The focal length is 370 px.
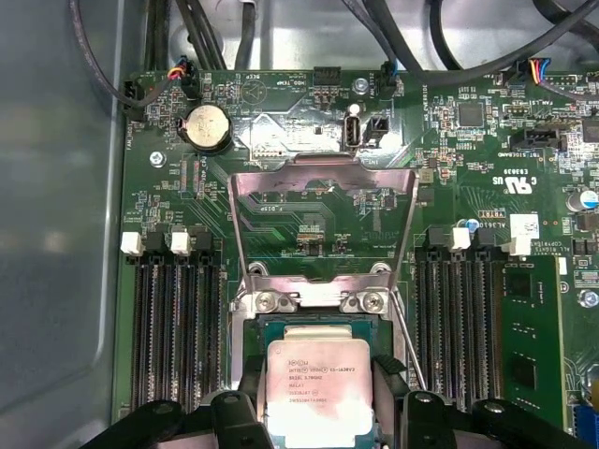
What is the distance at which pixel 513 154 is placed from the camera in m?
0.172

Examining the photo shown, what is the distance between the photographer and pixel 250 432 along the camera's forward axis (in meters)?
0.089

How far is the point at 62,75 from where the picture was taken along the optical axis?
132 mm

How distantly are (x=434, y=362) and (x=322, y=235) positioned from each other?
74mm

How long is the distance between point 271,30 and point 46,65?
0.367ft

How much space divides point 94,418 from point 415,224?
0.525ft

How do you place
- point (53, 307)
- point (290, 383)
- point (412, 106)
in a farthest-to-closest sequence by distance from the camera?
1. point (412, 106)
2. point (290, 383)
3. point (53, 307)

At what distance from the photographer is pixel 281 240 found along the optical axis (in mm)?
168

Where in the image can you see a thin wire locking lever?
[407, 338]

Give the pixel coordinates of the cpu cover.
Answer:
(323, 168)

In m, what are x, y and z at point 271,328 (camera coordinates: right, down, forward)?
(-0.011, 0.042, 0.157)

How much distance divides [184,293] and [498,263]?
0.448 ft

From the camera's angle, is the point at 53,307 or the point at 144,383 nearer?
the point at 53,307

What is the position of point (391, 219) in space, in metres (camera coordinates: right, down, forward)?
(0.043, -0.004, 0.169)

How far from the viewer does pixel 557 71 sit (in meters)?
0.176

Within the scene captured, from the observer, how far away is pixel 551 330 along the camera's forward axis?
133mm

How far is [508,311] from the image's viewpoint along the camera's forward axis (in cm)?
15.3

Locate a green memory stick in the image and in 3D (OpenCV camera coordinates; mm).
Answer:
(529, 327), at (90, 38, 142)

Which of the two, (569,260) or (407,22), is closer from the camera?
(569,260)

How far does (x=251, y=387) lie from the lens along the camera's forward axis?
12.4 centimetres
